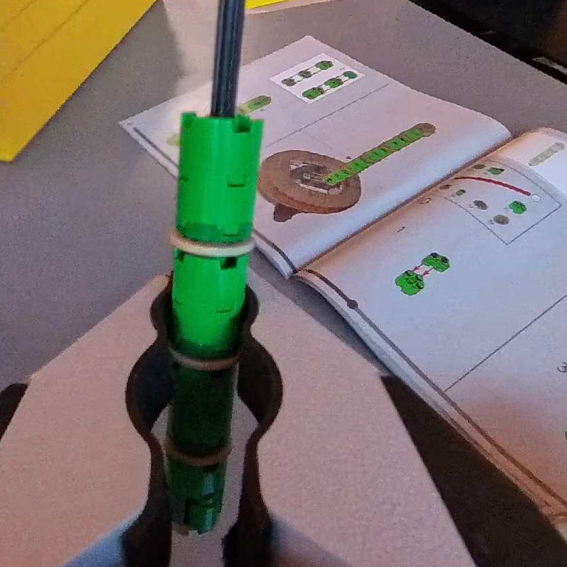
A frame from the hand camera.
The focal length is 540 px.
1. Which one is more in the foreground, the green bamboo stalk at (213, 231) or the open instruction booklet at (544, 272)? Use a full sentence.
Depth-wise, of the green bamboo stalk at (213, 231) and the open instruction booklet at (544, 272), the nearer is the green bamboo stalk.
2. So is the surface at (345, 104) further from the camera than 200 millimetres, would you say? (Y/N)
Y
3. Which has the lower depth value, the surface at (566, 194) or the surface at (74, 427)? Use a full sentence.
Of the surface at (566, 194) and the surface at (74, 427), the lower depth value goes to the surface at (74, 427).
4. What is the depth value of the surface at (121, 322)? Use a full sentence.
The estimated depth of the surface at (121, 322) from the camera is 107 millimetres.
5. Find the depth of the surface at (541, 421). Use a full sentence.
The surface at (541, 421) lies at roughly 233 millimetres from the camera.
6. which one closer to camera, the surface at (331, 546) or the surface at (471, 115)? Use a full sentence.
Between the surface at (331, 546) and the surface at (471, 115), the lens is nearest to the surface at (331, 546).
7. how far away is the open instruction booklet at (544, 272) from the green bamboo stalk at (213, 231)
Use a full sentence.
The distance separating the green bamboo stalk at (213, 231) and the open instruction booklet at (544, 272) is roughly 223 millimetres.
